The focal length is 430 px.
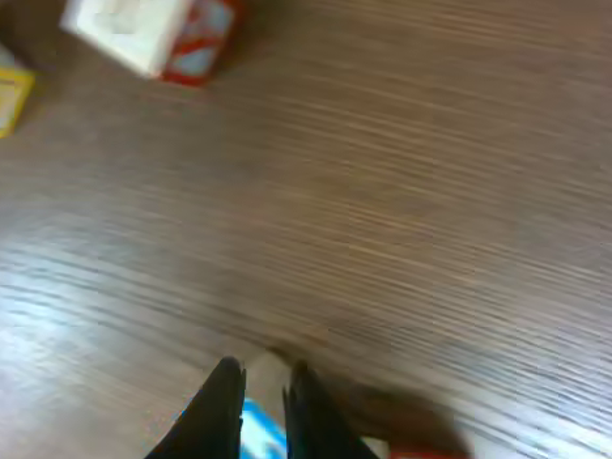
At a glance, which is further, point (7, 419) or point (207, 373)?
point (7, 419)

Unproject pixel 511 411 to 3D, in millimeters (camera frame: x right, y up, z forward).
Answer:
(67, -59, 146)

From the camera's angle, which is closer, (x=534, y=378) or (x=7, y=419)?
(x=534, y=378)

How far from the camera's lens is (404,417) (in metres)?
0.15

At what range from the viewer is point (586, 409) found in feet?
0.47

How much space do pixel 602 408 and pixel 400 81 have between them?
11.8 cm

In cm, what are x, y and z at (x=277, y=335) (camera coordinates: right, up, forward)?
(-1.1, -3.9, 15.6)

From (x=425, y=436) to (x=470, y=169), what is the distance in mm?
93

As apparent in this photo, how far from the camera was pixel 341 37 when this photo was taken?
131 millimetres

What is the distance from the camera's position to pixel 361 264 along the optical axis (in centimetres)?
14.5

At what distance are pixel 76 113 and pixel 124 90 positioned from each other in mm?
23

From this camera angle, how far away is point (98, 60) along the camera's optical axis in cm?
14.6

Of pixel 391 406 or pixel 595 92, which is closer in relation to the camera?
pixel 595 92

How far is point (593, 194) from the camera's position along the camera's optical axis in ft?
0.42

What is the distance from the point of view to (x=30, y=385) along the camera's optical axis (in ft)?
0.60

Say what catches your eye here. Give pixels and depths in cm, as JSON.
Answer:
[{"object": "red-sided cube", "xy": [154, 24], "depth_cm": 11.0}, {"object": "blue-faced cube", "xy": [264, 441], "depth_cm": 12.9}]

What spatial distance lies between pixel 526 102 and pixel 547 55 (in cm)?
1.3

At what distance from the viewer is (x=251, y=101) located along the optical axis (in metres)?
0.14
